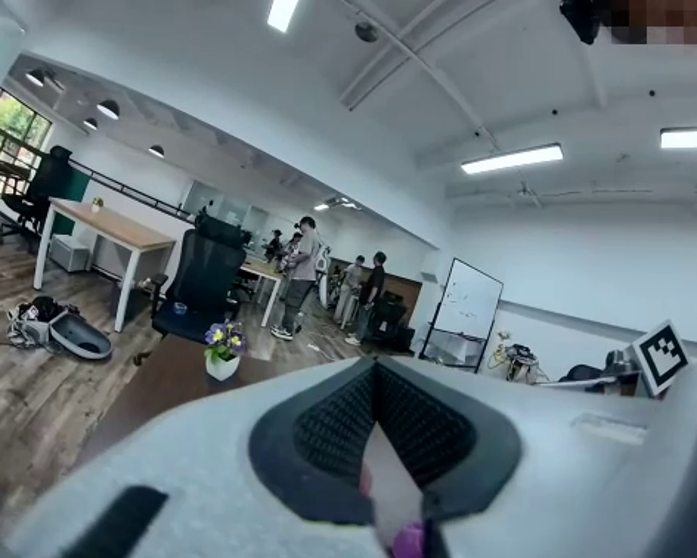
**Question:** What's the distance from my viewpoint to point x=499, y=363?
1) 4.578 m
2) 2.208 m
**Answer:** 2

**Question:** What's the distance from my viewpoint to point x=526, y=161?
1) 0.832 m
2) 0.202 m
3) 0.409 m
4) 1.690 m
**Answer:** 4

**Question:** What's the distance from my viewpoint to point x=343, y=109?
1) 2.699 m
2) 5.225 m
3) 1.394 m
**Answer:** 1

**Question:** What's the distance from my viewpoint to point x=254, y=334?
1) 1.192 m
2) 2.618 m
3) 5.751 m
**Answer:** 2

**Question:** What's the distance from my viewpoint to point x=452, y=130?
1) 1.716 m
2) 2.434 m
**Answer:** 2

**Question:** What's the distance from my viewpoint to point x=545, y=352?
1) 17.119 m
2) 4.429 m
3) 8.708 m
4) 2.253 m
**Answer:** 4

